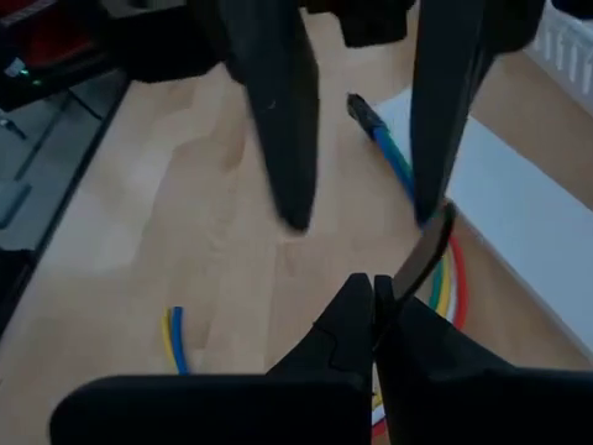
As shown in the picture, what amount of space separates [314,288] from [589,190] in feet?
0.545

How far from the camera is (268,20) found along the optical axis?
0.093m

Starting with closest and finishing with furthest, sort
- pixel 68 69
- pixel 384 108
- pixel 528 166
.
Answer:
pixel 528 166 → pixel 384 108 → pixel 68 69

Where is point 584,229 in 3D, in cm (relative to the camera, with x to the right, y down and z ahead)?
(15.0, 0.4, 19.6)

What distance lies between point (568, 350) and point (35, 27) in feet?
8.197

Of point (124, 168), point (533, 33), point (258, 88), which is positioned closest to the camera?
point (258, 88)

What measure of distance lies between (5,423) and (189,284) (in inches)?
6.29

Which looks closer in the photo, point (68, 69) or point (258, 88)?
point (258, 88)

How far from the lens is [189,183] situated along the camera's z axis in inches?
14.50

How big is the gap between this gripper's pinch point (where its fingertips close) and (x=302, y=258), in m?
0.158

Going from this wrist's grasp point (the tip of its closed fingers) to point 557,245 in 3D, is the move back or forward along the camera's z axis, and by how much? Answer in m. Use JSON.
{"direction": "forward", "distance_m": 0.089}

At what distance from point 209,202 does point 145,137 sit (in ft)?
0.539

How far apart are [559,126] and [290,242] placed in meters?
0.189

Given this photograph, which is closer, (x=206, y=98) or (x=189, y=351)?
(x=189, y=351)

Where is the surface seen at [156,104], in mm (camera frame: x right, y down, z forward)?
(-167, -141, 491)

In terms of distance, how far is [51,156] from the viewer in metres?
2.312

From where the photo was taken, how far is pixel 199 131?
41.4 cm

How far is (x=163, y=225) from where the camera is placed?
34.9cm

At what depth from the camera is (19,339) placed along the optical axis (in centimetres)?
34.1

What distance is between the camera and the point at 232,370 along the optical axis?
239 mm

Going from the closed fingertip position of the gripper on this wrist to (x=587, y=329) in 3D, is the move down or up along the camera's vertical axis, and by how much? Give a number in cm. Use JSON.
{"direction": "down", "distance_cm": 3.0}

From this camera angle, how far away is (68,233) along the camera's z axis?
40.2cm

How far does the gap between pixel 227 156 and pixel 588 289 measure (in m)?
0.290

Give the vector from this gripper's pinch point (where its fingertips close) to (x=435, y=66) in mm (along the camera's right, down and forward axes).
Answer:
(11, -52, -25)

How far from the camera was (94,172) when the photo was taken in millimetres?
452

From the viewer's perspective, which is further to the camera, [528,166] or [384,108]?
[384,108]

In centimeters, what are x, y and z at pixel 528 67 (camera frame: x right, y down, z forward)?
(16.9, -11.4, 28.0)
